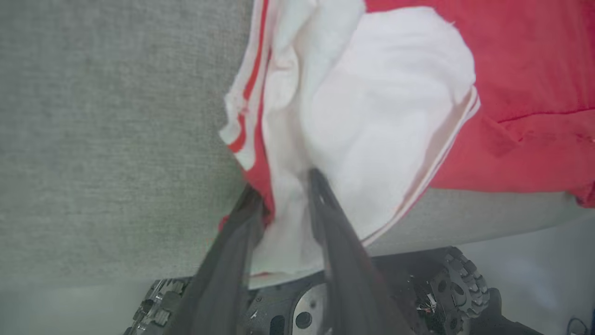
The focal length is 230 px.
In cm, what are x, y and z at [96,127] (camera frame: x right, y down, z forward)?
(-8.2, -1.3, 9.2)

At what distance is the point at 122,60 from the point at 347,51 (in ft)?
0.336

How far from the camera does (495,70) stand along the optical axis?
6.21 inches

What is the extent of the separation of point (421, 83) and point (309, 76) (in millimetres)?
68

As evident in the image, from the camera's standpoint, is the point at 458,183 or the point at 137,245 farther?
the point at 458,183

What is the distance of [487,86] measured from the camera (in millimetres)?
158

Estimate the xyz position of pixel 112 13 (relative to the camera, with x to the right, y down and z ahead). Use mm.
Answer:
(-73, -57, 86)

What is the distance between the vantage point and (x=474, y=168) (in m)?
0.169

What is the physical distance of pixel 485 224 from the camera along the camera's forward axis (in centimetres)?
20.1

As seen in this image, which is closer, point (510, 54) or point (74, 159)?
point (74, 159)

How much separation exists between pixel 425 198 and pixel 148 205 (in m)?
0.181

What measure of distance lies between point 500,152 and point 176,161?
0.755 feet

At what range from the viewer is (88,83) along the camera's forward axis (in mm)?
87

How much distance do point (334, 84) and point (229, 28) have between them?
5.8 cm

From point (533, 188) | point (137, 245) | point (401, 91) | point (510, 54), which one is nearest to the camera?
point (137, 245)

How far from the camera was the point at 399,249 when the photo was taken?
0.178 meters

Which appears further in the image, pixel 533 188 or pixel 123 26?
pixel 533 188

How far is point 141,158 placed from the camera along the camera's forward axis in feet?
0.331

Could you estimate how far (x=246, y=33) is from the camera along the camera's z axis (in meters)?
0.106

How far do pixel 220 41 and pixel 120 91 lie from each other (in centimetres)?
4.7

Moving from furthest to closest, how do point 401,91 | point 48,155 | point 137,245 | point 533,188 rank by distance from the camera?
point 533,188
point 401,91
point 137,245
point 48,155

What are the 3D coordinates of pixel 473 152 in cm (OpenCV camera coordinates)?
(13.3, -0.4, 16.6)

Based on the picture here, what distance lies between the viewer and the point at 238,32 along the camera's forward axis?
0.344 feet
